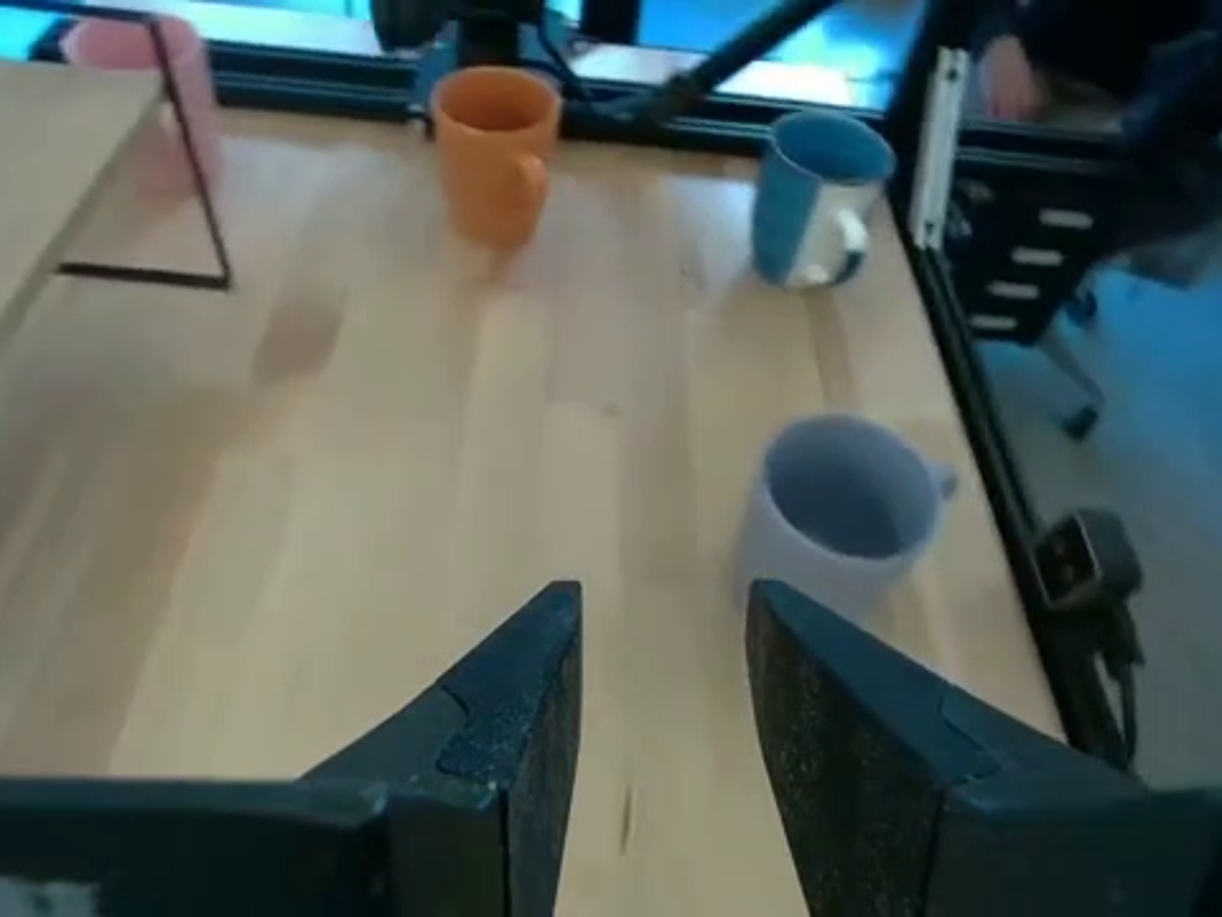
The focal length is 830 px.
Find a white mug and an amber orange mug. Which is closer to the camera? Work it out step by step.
White mug: pixel (846, 500), depth ≈ 44.8 cm
Amber orange mug: pixel (495, 105), depth ≈ 60.9 cm
Depths: 44.8 < 60.9
Closer: white mug
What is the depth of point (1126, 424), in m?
1.897
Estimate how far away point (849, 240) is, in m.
0.561
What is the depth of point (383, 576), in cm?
45.0
